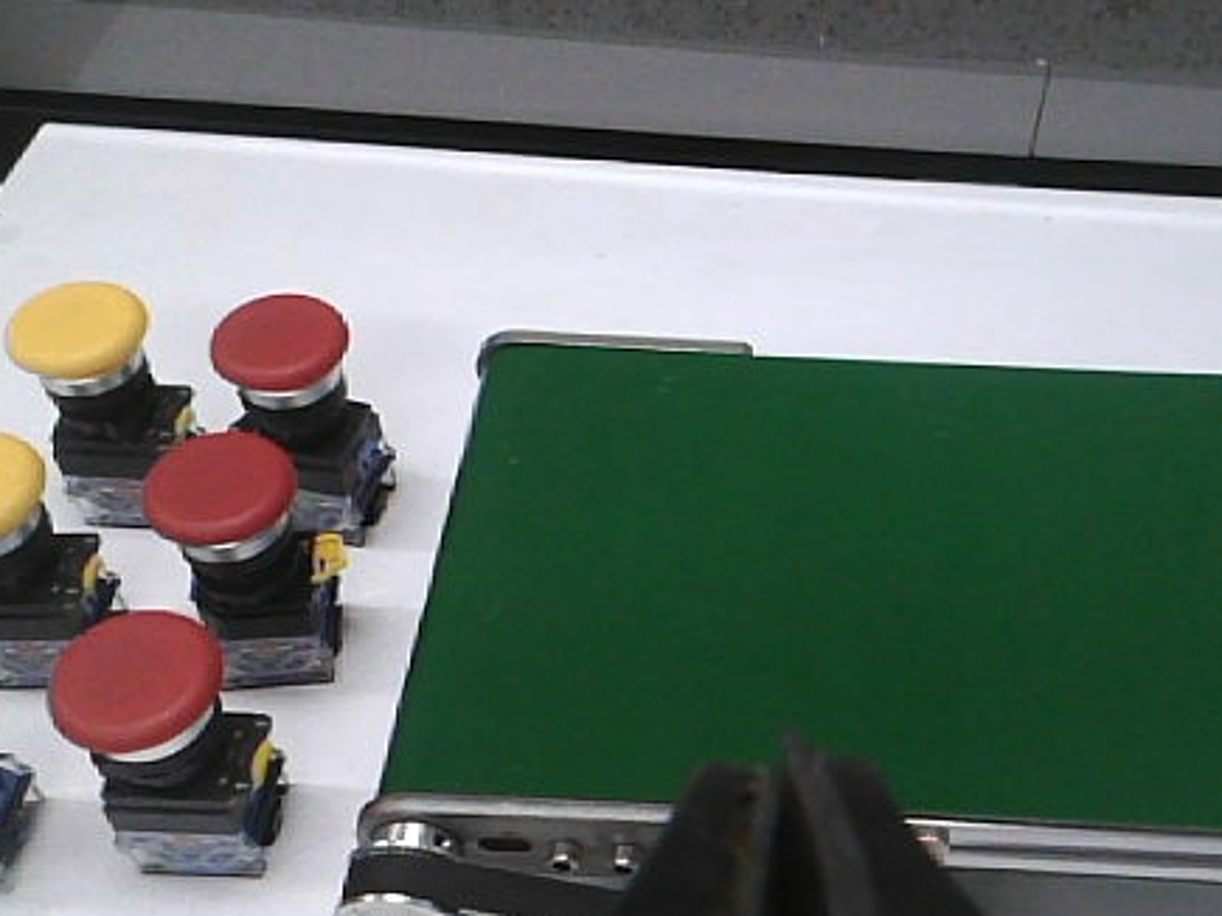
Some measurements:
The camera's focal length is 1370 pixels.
In reality, the red-capped button near (136, 681) is 3.7 centimeters wide.
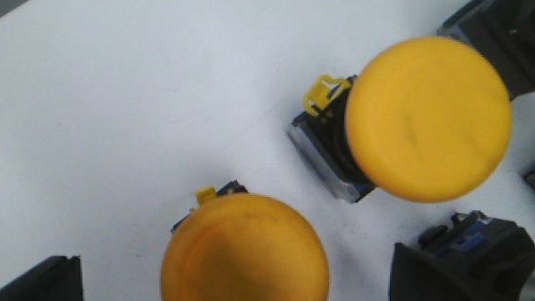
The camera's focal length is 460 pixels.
In reality, the yellow button near (429, 113) is 3.7 centimeters wide.
